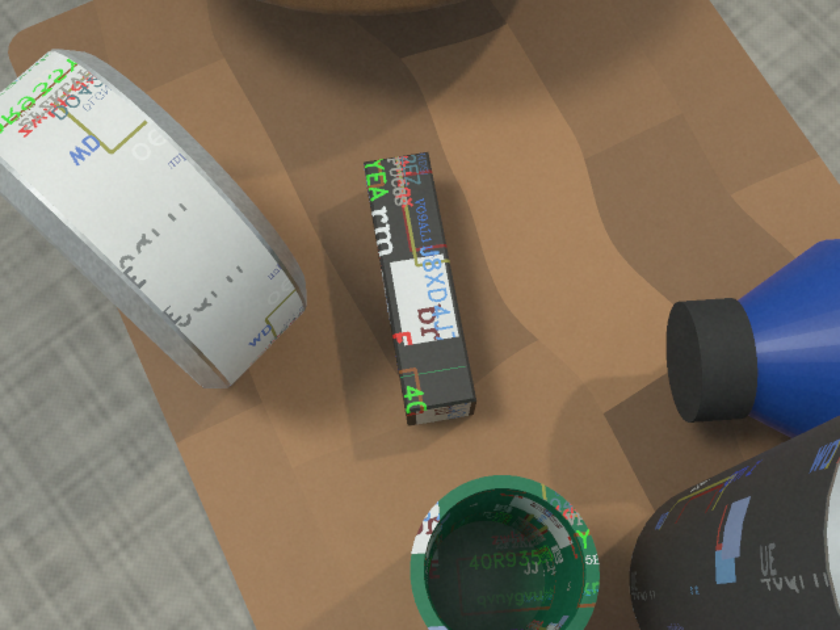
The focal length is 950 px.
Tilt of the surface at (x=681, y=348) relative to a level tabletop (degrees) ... 90
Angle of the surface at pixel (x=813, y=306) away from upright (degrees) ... 54
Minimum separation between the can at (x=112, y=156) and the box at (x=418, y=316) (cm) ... 2.3
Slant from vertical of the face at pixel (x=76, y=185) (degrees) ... 83
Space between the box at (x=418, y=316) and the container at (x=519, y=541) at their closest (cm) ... 2.5
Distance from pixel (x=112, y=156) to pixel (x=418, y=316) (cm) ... 9.0
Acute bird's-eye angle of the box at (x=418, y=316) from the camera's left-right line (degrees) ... 80
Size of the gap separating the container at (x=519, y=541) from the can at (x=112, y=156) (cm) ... 5.7
